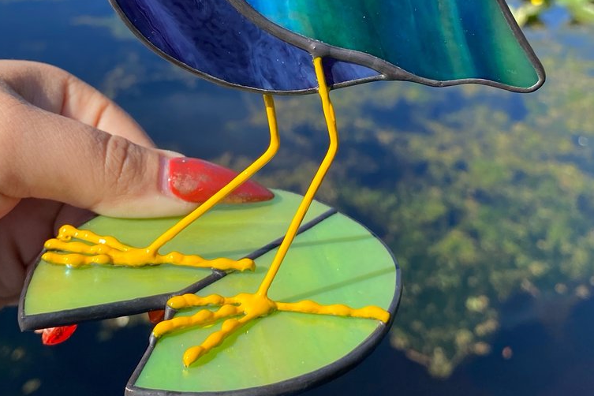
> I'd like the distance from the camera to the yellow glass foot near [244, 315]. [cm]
Measured from the camera, the yellow glass foot near [244, 315] is 32.8 centimetres away.
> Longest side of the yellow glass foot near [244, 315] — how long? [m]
The object referred to as the yellow glass foot near [244, 315] is roughly 0.064 metres long.
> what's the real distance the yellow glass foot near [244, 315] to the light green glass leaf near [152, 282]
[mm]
The 3D distance between the yellow glass foot near [244, 315] and the light green glass leaf near [152, 282] comes to 29 millimetres.
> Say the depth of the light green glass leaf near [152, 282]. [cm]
Along the camera's viewing axis, the light green glass leaf near [152, 282] is 33.8 centimetres out.
